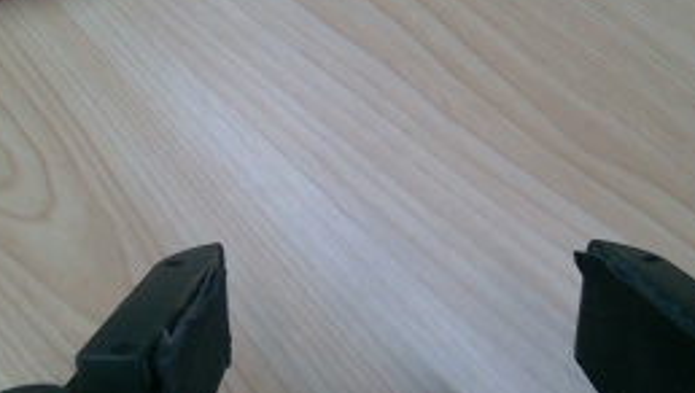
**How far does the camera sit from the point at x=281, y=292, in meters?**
0.139 m

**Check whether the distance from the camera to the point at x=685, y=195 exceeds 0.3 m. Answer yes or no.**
no

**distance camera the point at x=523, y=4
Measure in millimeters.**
200 mm

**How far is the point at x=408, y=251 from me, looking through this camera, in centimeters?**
14.7 cm

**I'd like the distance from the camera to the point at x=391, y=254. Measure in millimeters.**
146 mm

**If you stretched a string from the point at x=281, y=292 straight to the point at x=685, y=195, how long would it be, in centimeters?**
11.7 cm

